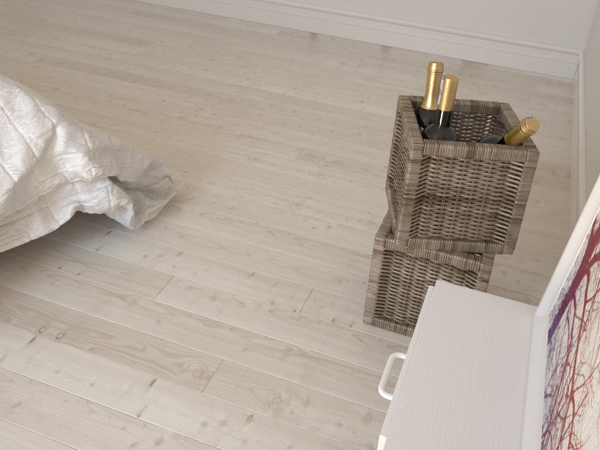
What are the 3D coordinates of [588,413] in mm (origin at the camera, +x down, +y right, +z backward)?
(185, 284, -679)

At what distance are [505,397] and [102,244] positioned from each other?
1.32 meters

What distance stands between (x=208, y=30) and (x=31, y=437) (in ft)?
8.99

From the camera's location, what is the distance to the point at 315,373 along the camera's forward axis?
1582 millimetres

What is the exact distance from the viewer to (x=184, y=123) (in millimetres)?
2644

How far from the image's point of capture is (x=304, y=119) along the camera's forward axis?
2.75 m

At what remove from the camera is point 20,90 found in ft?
5.62

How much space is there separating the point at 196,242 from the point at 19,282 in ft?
1.59

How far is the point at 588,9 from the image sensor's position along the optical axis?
10.5 ft

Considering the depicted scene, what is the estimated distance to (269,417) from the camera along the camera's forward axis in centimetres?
147

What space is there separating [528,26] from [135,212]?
7.66 ft

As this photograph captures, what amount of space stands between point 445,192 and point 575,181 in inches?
40.8

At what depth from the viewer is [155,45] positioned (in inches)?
134

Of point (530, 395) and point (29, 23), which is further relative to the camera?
point (29, 23)

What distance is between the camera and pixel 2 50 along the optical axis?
3.19m

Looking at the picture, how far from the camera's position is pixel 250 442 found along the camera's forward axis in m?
1.41

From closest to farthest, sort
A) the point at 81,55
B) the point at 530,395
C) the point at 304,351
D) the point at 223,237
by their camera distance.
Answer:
1. the point at 530,395
2. the point at 304,351
3. the point at 223,237
4. the point at 81,55

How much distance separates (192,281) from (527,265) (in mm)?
974

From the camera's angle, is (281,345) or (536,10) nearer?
(281,345)

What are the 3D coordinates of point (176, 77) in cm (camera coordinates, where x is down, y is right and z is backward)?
(-68, -57, -305)

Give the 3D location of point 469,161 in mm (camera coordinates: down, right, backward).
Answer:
(-138, 366, -1440)

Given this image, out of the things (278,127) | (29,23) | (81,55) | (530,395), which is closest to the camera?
(530,395)

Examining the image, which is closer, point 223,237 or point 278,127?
point 223,237
